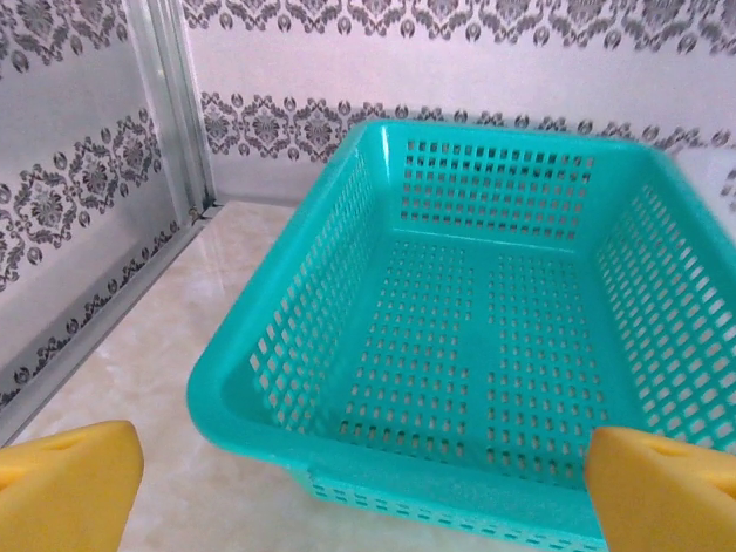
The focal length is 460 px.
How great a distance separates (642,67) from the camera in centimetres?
41.0

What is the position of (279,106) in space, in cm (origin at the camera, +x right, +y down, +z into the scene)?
(-9.5, -18.2, 49.3)

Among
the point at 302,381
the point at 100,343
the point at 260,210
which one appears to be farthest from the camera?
the point at 260,210

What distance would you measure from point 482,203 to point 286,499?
30.8 cm

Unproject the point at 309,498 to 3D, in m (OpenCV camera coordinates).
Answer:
(-0.032, 0.124, 0.254)

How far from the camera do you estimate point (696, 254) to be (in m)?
0.286

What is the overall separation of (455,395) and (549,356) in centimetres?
8.1

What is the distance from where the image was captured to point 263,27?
44.9 cm

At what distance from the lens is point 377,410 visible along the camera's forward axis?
0.298m

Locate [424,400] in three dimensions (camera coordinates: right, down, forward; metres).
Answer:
(0.037, 0.081, 0.302)

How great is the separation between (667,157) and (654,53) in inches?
4.06

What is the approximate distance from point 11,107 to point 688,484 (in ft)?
1.418

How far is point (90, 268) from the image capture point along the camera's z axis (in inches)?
16.87

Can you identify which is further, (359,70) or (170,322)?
(359,70)

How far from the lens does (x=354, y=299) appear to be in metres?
0.363

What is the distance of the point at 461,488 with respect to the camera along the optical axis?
0.153 metres

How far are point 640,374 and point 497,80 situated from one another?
11.45 inches

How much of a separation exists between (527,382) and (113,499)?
279 mm

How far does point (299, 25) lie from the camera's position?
0.442 m

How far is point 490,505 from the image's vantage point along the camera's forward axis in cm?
14.9

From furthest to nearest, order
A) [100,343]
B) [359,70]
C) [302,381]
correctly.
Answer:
1. [359,70]
2. [100,343]
3. [302,381]

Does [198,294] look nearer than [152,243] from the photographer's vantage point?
Yes

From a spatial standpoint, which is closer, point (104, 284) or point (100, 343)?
point (100, 343)
